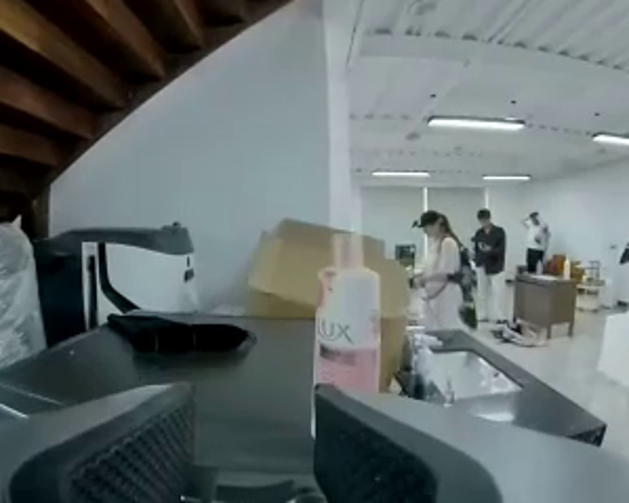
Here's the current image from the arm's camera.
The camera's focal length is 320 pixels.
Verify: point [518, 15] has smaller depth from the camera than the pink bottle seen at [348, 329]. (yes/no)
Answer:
No.
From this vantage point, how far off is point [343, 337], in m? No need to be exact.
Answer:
0.28 meters, roughly.
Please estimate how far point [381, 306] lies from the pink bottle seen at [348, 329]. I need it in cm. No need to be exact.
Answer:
I'd say 82 centimeters.
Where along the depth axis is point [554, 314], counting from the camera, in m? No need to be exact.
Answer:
It's about 3.60 meters away.
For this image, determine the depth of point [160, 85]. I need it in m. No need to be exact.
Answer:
The depth is 1.47 meters.
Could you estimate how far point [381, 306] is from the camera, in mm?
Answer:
Roughly 1068 millimeters.
